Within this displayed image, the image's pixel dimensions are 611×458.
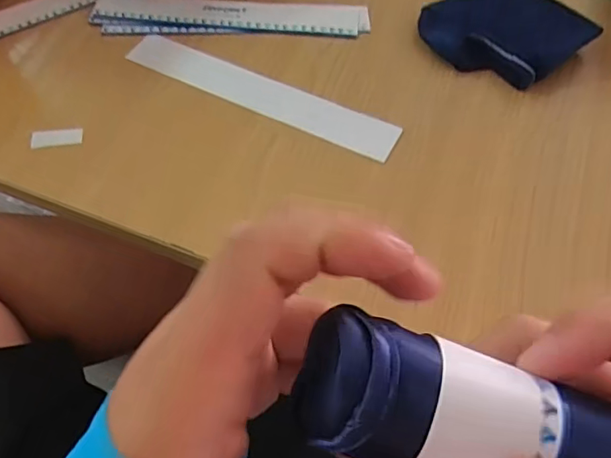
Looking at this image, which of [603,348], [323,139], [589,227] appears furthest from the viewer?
[323,139]

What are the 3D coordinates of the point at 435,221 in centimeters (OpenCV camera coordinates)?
(7.9, -0.5, 32.2)

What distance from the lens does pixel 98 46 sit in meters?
0.398

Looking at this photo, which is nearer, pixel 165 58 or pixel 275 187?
pixel 275 187

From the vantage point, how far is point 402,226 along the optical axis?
1.051ft

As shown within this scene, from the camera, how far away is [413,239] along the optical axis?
314 mm

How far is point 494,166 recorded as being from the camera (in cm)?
34.4

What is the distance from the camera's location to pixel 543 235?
0.312 m

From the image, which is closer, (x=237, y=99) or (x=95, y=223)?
(x=95, y=223)

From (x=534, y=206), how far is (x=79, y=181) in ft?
0.943

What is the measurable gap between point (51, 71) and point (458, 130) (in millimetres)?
305

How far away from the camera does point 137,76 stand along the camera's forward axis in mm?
381

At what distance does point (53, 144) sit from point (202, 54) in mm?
131

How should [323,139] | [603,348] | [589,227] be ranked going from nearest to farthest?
[603,348] → [589,227] → [323,139]

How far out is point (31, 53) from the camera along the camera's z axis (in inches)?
15.66

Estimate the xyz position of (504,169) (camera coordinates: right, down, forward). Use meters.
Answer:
(0.127, -0.038, 0.342)

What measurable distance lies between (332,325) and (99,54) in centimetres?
33.6

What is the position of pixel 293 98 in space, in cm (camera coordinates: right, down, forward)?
(-0.9, -9.5, 37.7)

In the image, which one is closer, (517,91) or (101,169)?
(101,169)

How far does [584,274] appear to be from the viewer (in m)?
0.300

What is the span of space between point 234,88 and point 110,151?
0.101m

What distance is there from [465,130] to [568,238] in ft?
0.325

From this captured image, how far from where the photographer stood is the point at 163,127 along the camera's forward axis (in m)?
0.354
